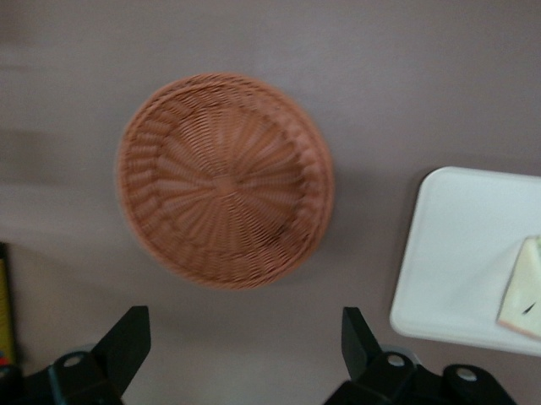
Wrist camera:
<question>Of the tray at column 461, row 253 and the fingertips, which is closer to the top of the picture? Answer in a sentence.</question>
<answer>The tray at column 461, row 253 is closer to the top edge than the fingertips.</answer>
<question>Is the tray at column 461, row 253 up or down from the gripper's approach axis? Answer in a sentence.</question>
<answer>For pointing at the tray at column 461, row 253, the required vertical shift in the tool frame is down.</answer>
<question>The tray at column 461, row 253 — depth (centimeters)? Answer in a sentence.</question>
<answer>From the lens, the tray at column 461, row 253 is about 47.2 centimeters away.</answer>
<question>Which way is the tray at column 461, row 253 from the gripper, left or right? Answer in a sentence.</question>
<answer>With respect to the fingers, the tray at column 461, row 253 is located on the right.</answer>
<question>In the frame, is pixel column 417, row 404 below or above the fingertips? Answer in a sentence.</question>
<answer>Pixel column 417, row 404 appears below the fingertips in the frame.</answer>
